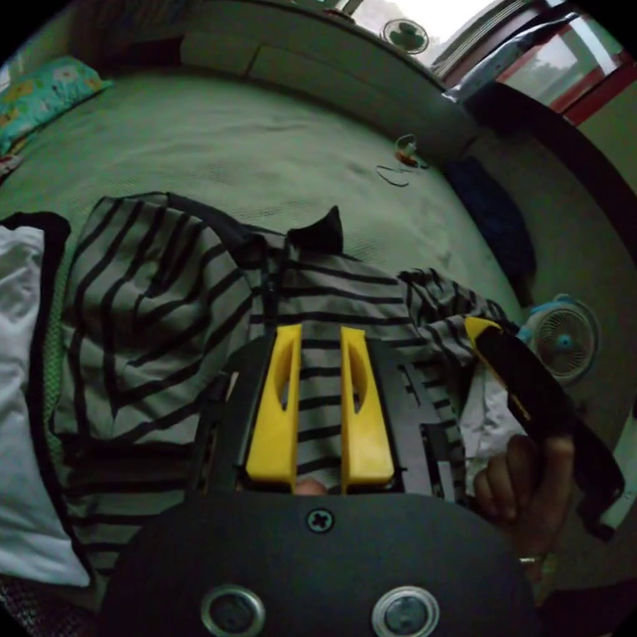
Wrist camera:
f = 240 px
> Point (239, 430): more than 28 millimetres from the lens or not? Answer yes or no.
Yes
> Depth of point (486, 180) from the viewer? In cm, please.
98.3 centimetres
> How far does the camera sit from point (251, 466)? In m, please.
0.059 metres
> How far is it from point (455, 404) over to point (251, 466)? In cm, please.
37.9 centimetres
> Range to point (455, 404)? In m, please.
0.332 metres
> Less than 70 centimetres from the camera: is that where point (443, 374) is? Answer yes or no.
Yes
